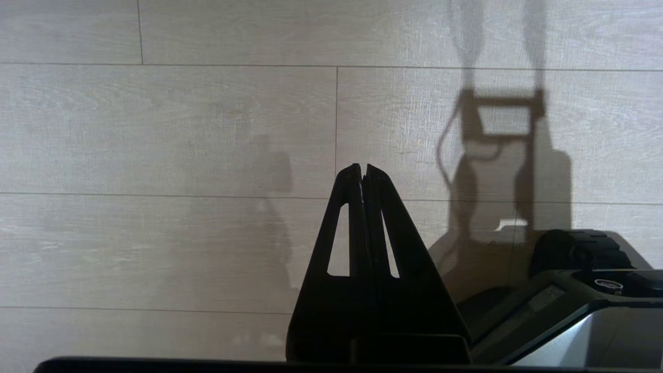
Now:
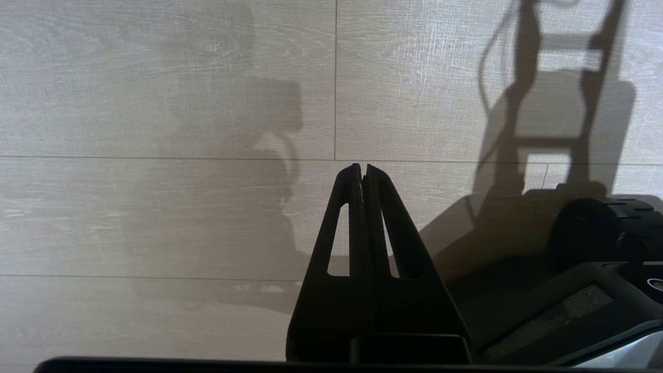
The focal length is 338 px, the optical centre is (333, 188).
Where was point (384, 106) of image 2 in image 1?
[375, 153]
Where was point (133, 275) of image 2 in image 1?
[145, 307]
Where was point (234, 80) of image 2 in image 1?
[254, 132]
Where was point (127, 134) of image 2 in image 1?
[160, 175]
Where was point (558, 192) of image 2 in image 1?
[529, 228]
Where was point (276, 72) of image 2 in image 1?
[288, 126]
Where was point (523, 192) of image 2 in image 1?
[499, 228]
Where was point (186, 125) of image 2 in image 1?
[211, 168]
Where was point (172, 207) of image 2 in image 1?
[190, 241]
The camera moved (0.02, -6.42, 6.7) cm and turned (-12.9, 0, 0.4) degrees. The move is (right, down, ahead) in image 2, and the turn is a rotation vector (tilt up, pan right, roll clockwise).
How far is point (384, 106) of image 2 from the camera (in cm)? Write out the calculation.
Match in image 1: (375, 153)
Lens distortion: small
Corrected for the turn = (375, 153) rotated by (12.9, 0, -0.4) degrees = (377, 73)
Disparity in y = 73 - 106 = -33 px
Pixels from centre = 73 - 188 = -115 px
Depth = (focal length * move down - pixels from centre * move ahead) / disparity = (338 * (-6.42) - (-115) * 6.7) / (-33) = (-2169.96 - (-770.5)) / (-33) = -1399.46 / (-33) = 42.4 cm
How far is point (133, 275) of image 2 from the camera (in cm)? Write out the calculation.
Match in image 1: (145, 307)
Lens distortion: small
Corrected for the turn = (145, 307) rotated by (12.9, 0, -0.4) degrees = (155, 228)
Disparity in y = 228 - 275 = -47 px
Pixels from centre = 228 - 188 = 40 px
Depth = (focal length * move down - pixels from centre * move ahead) / disparity = (338 * (-6.42) - 40 * 6.7) / (-47) = (-2169.96 - 268) / (-47) = -2437.96 / (-47) = 51.9 cm
